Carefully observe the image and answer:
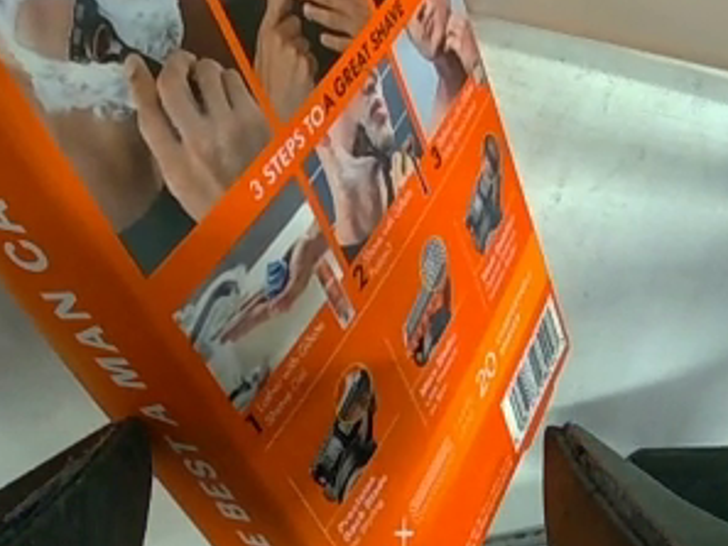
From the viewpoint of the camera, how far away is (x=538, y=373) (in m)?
0.23

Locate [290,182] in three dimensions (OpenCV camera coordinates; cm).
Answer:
(-1.1, -1.3, 14.6)

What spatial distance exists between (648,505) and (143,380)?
0.229 feet

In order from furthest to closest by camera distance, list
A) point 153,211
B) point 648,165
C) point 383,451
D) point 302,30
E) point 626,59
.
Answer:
point 648,165, point 626,59, point 383,451, point 302,30, point 153,211

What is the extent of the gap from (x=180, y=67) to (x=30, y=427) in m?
0.09

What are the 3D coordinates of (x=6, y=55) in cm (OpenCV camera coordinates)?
(-3.9, -2.4, 10.7)

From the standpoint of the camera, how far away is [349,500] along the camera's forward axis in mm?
165

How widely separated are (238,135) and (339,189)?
0.081 feet

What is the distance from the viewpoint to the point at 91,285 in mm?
123

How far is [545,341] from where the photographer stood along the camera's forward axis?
0.23 metres

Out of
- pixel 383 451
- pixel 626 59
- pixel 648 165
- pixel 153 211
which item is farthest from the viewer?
pixel 648 165

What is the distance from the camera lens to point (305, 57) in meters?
0.15

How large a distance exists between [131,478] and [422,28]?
93mm

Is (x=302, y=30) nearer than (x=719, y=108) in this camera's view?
Yes

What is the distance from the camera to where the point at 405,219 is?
173 mm

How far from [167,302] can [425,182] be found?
6.5cm

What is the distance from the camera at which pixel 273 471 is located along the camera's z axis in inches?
5.85

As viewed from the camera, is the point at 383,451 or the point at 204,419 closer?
the point at 204,419

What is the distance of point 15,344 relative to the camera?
0.18 meters

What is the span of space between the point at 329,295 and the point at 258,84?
0.04 meters

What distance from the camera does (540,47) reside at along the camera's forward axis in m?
0.23

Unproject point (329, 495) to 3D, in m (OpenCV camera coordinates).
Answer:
(-0.006, 0.038, 0.161)

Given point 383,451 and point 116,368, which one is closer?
point 116,368
